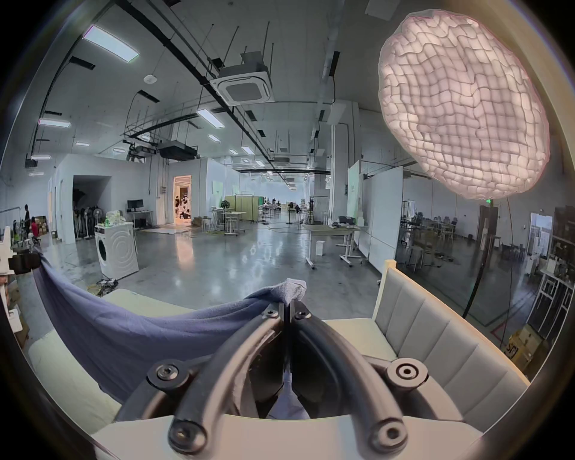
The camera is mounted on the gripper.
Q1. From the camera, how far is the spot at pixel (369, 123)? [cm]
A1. Somewhere near 556.2 cm.

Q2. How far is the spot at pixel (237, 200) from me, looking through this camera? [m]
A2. 6.875 m.

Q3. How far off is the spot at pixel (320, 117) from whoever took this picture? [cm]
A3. Roughly 577.1 cm.

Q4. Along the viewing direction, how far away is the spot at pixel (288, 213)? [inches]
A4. 281.4 in.

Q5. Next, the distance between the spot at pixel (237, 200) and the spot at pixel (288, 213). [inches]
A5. Somewhere around 88.4 in.

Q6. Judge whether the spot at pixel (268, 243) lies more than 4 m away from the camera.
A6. yes

